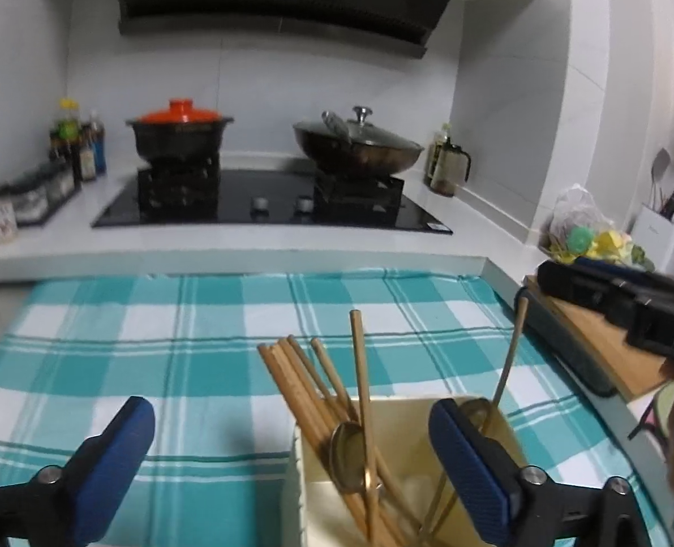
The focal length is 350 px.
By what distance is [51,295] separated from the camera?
1.379ft

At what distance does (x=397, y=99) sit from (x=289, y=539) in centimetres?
117.1

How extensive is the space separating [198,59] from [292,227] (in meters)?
0.647

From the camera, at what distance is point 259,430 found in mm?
319

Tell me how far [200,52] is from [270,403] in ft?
3.160

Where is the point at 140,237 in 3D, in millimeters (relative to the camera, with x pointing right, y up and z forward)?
(-328, 66, 521)

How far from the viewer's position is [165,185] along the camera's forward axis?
2.187 feet

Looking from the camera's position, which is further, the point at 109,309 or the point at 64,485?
the point at 109,309

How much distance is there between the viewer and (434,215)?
2.846ft

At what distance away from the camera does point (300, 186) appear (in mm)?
866

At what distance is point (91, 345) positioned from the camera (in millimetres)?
362

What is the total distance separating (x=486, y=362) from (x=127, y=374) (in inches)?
19.18

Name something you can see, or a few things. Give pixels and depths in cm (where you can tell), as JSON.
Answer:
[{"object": "cream utensil holder", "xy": [309, 529]}, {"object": "lidded wok", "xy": [358, 144], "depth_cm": 68.4}, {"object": "black hob", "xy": [269, 207], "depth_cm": 70.1}, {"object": "orange-lidded pot", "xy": [179, 127], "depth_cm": 61.3}, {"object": "teal checked tablecloth", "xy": [157, 358], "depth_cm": 37.1}]

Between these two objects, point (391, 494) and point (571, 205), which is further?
point (571, 205)

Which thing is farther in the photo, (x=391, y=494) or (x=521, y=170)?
(x=521, y=170)

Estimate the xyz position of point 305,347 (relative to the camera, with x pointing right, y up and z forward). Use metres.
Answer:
(-0.040, -0.094, 0.436)

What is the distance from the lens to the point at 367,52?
94.5 cm

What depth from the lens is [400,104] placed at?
41.65 inches
